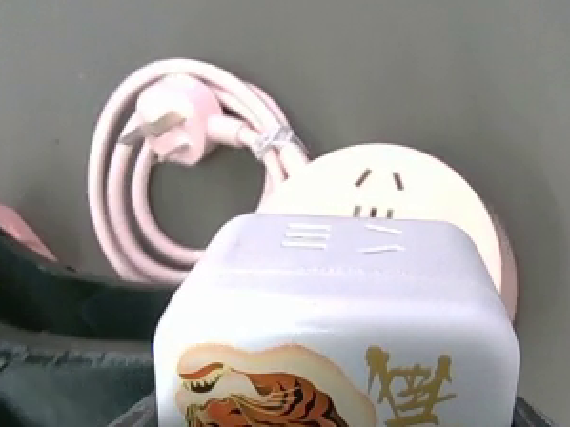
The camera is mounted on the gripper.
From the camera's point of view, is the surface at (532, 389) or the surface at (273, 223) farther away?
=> The surface at (532, 389).
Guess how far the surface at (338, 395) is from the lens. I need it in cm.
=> 11 centimetres.
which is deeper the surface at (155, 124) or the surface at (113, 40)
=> The surface at (113, 40).
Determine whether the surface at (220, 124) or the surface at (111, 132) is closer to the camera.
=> The surface at (220, 124).
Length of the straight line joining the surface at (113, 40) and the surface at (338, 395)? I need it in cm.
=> 32 centimetres.
